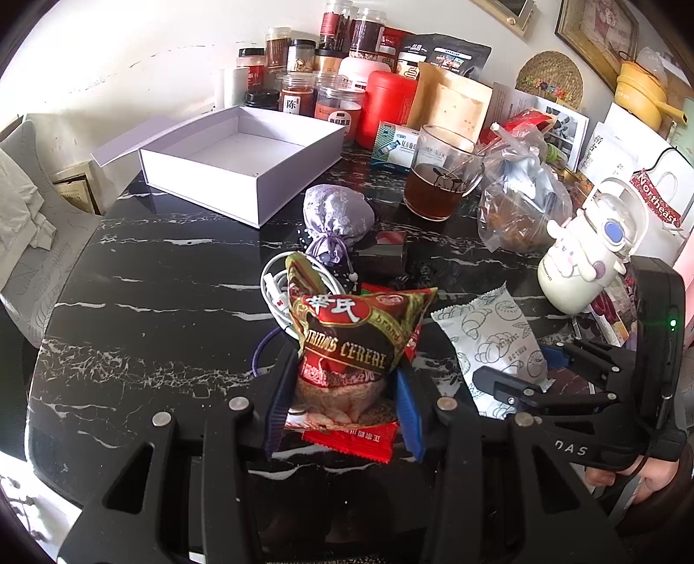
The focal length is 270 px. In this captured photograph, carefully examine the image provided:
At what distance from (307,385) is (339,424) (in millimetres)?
21

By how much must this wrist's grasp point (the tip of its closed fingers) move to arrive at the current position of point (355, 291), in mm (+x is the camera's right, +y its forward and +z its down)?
(10, 93, -25)

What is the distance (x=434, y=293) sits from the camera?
0.12 m

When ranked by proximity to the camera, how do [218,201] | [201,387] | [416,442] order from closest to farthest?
[416,442]
[201,387]
[218,201]

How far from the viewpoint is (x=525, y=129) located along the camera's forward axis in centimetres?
31.3

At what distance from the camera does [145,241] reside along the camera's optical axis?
0.24 meters

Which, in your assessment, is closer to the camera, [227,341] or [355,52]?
[227,341]

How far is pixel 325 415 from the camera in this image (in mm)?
95

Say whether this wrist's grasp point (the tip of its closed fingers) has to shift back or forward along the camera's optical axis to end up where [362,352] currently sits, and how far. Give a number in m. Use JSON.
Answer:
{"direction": "back", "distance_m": 0.035}

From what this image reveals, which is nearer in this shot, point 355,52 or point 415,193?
point 415,193

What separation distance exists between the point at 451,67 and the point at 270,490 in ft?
2.04

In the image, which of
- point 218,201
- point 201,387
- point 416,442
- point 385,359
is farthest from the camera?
point 218,201

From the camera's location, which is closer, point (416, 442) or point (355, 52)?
point (416, 442)

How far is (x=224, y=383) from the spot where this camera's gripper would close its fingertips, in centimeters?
10.2

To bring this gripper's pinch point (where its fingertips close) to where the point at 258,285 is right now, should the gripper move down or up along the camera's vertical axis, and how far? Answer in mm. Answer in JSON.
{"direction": "up", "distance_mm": 29}

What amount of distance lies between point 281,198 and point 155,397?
9.62 inches

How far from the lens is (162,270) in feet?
0.72

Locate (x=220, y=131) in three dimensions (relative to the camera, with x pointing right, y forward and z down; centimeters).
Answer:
(-22.4, 39.8, -27.3)

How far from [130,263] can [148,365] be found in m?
0.12

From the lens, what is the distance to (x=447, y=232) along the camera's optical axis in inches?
13.17

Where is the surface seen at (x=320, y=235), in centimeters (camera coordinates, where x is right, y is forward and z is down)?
(-1.8, 21.4, -3.6)

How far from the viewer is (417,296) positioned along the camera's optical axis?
0.11 meters

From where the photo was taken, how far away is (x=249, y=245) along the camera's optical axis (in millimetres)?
258

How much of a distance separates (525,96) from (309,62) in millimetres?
492

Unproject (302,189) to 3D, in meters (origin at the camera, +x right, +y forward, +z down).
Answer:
(-0.053, 0.338, -0.120)

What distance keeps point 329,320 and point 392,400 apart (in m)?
0.04

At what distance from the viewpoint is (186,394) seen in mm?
155
